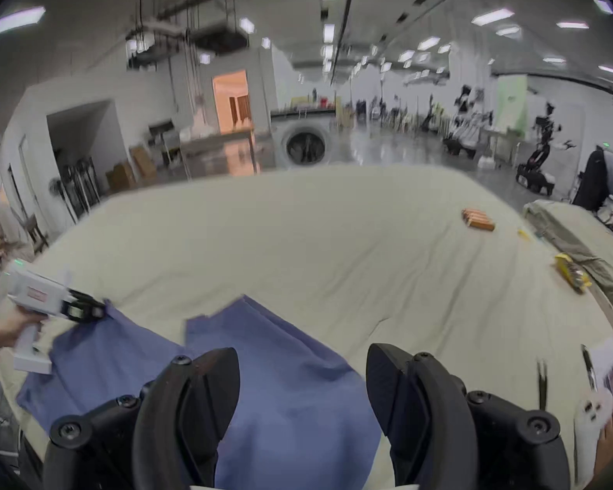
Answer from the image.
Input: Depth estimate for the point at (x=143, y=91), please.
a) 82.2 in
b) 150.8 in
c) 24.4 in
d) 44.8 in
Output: b)
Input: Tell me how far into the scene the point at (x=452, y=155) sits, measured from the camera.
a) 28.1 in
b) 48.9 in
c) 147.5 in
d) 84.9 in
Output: c)
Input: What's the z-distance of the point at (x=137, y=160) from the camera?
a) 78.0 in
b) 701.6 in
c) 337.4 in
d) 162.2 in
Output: d)
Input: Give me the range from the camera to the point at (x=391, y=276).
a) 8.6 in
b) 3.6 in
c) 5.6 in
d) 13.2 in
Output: d)
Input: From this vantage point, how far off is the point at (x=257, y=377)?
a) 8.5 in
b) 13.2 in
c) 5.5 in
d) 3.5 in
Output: a)
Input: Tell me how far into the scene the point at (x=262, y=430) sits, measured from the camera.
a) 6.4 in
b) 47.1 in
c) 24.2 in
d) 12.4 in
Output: a)
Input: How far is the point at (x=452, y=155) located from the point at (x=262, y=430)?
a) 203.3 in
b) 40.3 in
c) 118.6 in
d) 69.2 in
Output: a)
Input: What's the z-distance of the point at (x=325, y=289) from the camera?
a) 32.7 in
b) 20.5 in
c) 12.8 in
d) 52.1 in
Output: c)
